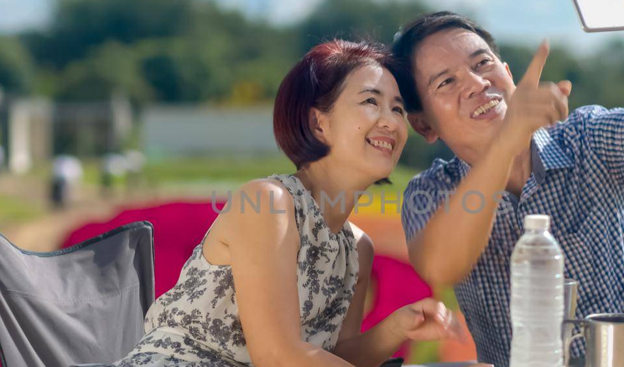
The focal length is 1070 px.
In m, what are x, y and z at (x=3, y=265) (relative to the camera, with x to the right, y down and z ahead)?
(-0.78, 0.21, 2.76)

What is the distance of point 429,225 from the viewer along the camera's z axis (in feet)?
8.27

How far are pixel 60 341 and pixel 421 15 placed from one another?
4.32 feet

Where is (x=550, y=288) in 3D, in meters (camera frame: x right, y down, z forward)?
(0.42, 0.18, 1.87)

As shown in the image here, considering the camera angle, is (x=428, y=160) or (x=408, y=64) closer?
(x=408, y=64)

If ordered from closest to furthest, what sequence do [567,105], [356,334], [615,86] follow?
[567,105]
[356,334]
[615,86]

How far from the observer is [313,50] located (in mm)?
2595

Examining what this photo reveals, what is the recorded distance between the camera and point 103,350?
3.00 meters

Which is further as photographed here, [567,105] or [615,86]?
[615,86]

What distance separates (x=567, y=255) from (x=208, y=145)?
48561mm

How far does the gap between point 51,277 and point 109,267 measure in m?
0.20

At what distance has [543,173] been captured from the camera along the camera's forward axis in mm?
2803

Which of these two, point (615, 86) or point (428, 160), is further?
point (615, 86)

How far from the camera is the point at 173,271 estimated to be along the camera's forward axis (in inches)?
161

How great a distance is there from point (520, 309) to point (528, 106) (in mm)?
476

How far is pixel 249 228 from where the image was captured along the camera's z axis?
2.34m

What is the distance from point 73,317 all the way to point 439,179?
1.08 m

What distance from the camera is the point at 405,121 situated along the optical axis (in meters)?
2.63

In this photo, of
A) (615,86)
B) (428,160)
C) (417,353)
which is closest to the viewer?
(417,353)

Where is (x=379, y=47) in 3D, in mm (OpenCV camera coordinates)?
(174, -347, 2735)

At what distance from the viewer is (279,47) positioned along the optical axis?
67.8 metres

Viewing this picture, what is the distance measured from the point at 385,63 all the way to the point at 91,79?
189 feet

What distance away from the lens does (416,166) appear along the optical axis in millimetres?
31000
